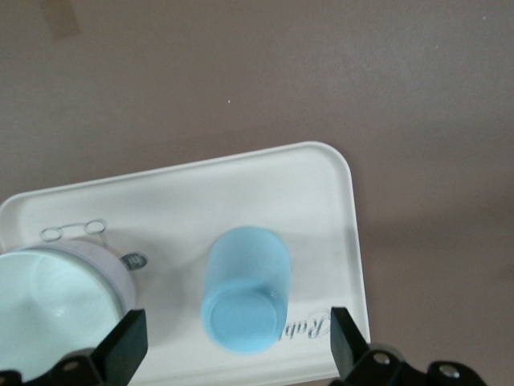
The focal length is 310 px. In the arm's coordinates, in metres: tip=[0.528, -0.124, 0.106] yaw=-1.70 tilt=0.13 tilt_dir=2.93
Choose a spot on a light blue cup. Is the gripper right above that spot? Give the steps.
Light blue cup: pixel (245, 289)
Spot straight below the gripper: (243, 285)
Offset right in the picture ≈ 0.001 m
Offset up in the picture ≈ -0.001 m
Picture right, in the arm's axes = (cos(yaw), sin(yaw)) = (cos(-1.70), sin(-1.70)) = (-0.129, -0.992)
Picture up, in the arm's axes = (-sin(yaw), cos(yaw)) = (0.992, -0.129)
Move = offset right × picture right + offset up × picture up = 0.001 × (-0.129, -0.992) + (-0.001) × (0.992, -0.129) = (-0.001, -0.001) m
New position = tip + move = (0.528, -0.124) + (-0.001, -0.001) = (0.527, -0.125) m
Distance to move = √((-0.001)² + (-0.001)²) = 0.001 m
Lined up (within 0.02 m)? 0.001 < 0.02, so yes
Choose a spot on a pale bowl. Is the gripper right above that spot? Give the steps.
Pale bowl: pixel (56, 301)
Spot straight below the gripper: (243, 285)
Offset right in the picture ≈ -0.170 m
Offset up in the picture ≈ -0.050 m
Picture right, in the arm's axes = (cos(yaw), sin(yaw)) = (cos(-1.70), sin(-1.70)) = (-0.129, -0.992)
Picture up, in the arm's axes = (-sin(yaw), cos(yaw)) = (0.992, -0.129)
Move = offset right × picture right + offset up × picture up = -0.170 × (-0.129, -0.992) + (-0.050) × (0.992, -0.129) = (-0.028, 0.175) m
New position = tip + move = (0.528, -0.124) + (-0.028, 0.175) = (0.500, 0.051) m
Distance to move = √((-0.028)² + 0.175²) = 0.177 m
Lined up (within 0.02 m)? 0.177 ≥ 0.02, so no
